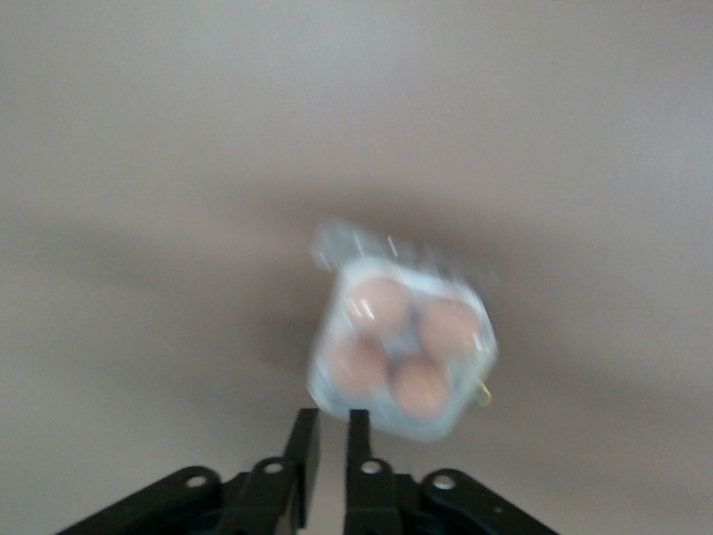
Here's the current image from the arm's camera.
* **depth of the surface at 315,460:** 161mm
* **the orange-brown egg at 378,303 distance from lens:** 273mm
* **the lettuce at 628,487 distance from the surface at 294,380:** no lettuce in this image
